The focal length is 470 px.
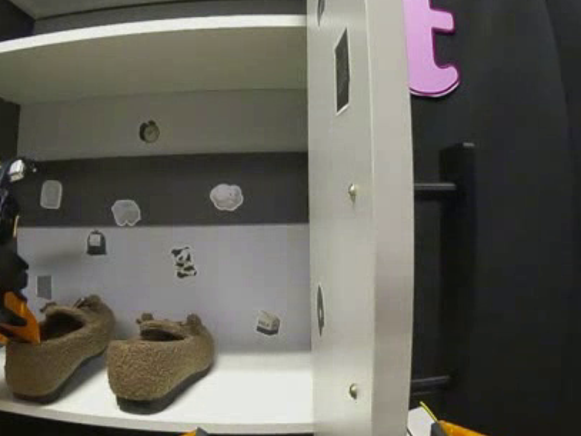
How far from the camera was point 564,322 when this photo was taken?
36.34 inches

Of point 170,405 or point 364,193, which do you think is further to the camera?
point 170,405

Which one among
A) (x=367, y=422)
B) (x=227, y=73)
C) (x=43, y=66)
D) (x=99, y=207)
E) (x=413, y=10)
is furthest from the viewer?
(x=413, y=10)

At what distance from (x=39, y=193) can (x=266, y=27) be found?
1.780 feet

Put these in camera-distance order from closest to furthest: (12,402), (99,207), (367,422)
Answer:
(367,422) → (12,402) → (99,207)

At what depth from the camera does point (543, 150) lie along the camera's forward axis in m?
0.94

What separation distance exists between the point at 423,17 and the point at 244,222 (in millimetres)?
676

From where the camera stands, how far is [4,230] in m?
0.42

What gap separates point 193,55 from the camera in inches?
21.20

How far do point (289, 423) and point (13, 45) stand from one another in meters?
0.59

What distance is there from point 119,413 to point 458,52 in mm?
1024

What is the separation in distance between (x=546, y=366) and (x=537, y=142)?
2.006 feet

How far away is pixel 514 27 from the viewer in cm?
94.7

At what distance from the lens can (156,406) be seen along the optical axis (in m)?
0.47

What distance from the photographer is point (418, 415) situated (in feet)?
1.93

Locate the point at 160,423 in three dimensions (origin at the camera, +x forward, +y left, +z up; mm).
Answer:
(438, 144, -254)

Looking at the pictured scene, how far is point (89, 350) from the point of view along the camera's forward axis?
1.812 feet

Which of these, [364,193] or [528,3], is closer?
[364,193]

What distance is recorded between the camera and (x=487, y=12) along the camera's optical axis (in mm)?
948

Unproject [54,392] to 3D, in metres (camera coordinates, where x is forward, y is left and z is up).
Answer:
(0.475, 0.295, -0.244)

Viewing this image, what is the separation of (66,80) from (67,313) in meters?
0.39

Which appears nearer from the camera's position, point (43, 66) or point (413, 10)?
point (43, 66)

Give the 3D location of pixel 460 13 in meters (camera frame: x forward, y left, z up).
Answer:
(0.944, -0.404, 0.561)
